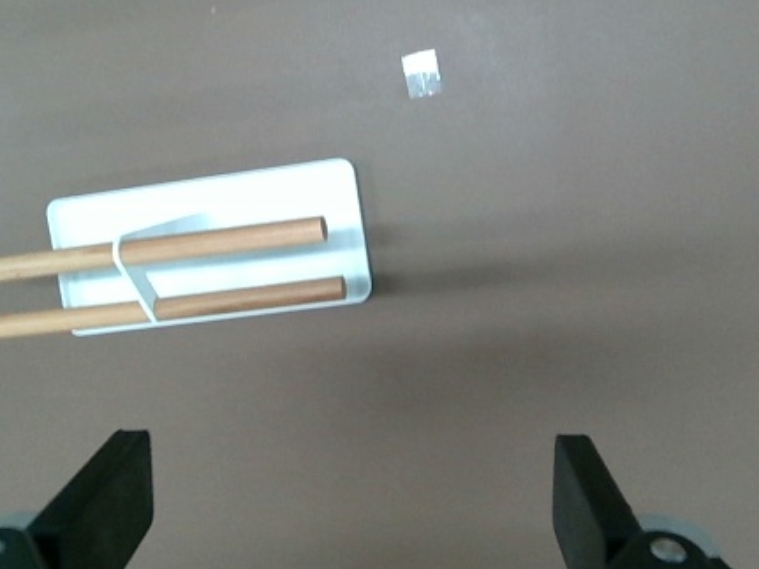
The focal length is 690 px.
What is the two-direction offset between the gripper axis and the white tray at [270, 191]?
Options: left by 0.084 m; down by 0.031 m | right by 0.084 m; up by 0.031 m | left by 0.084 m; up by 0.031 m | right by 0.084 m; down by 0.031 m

left by 0.084 m; up by 0.031 m

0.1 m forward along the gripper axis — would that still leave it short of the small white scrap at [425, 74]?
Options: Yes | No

Yes

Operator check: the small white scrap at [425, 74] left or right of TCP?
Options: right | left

right

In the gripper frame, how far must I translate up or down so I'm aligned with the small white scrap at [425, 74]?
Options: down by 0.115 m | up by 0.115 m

up by 0.115 m

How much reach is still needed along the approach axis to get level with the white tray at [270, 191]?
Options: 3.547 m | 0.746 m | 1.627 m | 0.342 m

0.342 m

